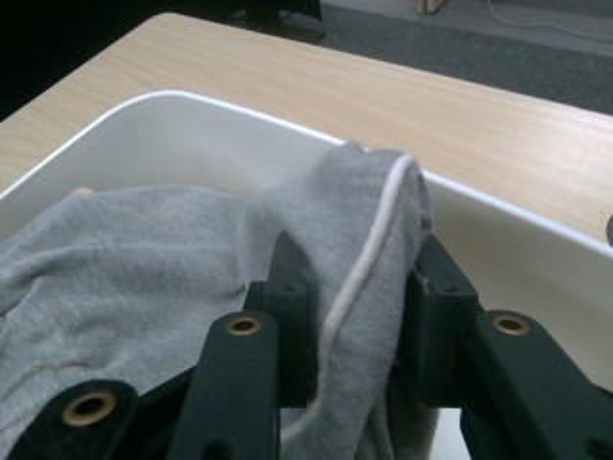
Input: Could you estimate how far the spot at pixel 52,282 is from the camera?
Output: around 5.3 inches
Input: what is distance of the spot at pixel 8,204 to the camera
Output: around 8.0 inches
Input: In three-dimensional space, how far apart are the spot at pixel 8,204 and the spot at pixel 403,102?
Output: around 10.3 inches
